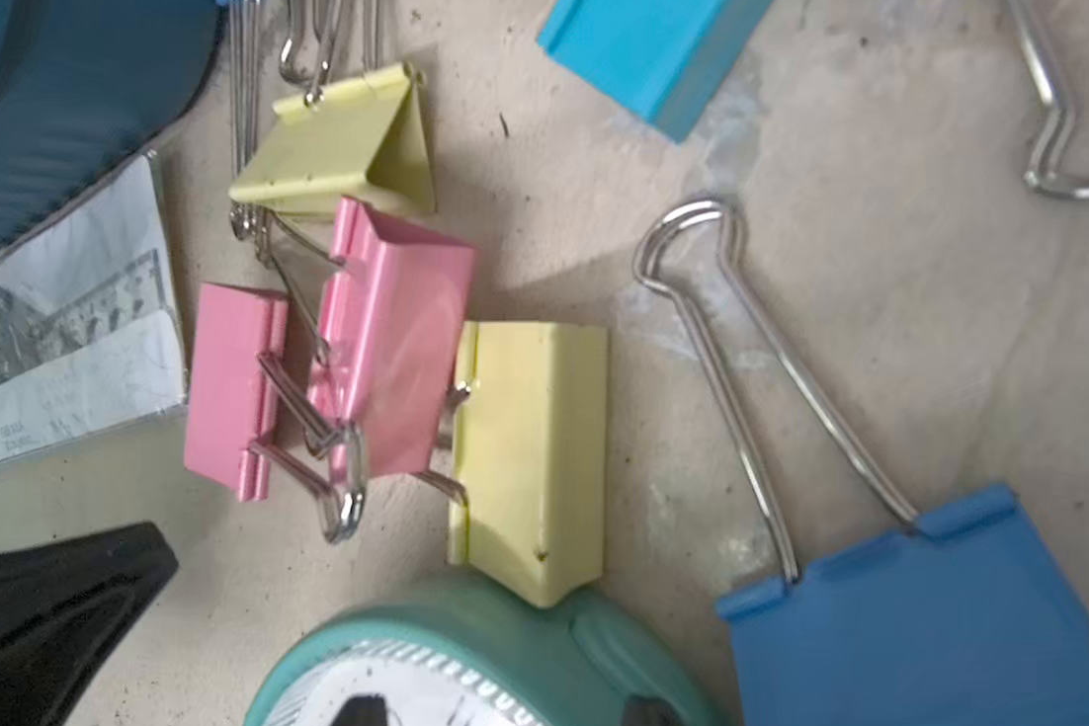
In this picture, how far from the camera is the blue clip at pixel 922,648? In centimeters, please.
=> Around 10.0 centimeters
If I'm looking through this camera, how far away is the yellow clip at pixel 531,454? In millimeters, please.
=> Around 132 millimeters
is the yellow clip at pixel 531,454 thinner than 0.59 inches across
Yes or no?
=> No
